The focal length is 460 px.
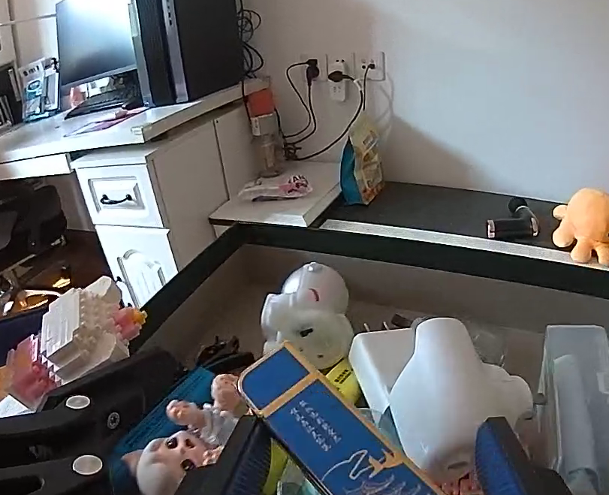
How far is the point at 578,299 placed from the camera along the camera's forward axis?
254 mm

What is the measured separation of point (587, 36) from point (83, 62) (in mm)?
1607

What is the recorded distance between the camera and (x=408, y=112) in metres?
1.250

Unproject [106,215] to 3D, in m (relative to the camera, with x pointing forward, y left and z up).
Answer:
(1.168, 0.534, 0.099)

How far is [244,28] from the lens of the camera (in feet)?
4.393

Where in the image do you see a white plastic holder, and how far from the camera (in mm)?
(445, 389), 161 mm

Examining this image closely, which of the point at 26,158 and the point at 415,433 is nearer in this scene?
the point at 415,433

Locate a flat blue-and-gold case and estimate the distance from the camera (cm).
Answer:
(370, 472), 9.5 cm

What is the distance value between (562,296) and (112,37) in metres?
1.583

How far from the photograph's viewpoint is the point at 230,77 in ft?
4.207

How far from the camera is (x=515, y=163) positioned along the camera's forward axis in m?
1.172

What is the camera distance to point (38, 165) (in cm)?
120.3

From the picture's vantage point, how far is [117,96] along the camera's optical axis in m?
1.451

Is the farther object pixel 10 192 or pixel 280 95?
pixel 10 192

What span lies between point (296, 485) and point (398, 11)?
123.1 cm

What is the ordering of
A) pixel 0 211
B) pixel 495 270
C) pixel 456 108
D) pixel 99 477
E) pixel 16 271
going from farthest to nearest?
pixel 16 271
pixel 0 211
pixel 456 108
pixel 495 270
pixel 99 477

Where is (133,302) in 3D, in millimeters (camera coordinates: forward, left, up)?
(1318, 516, -150)

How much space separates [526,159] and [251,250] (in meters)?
1.057

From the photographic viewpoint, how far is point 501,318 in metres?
0.283

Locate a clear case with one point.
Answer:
(586, 397)
